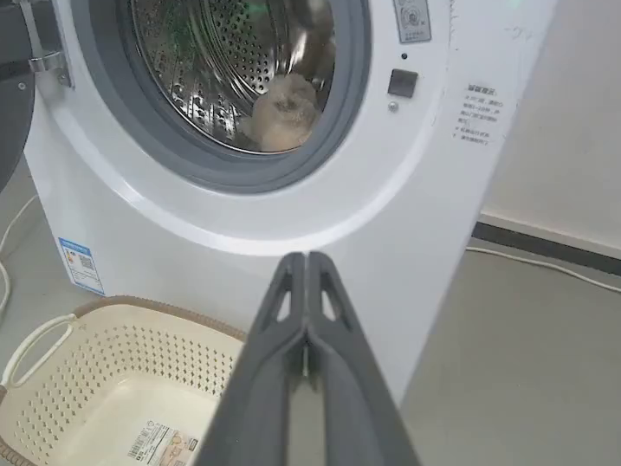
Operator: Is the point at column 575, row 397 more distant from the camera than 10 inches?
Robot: yes
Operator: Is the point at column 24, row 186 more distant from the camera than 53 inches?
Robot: no
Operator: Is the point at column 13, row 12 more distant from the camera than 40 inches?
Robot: no
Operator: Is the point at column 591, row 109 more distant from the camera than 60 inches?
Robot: no
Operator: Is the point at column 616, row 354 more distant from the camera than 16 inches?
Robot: yes
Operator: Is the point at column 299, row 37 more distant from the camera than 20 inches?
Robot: yes
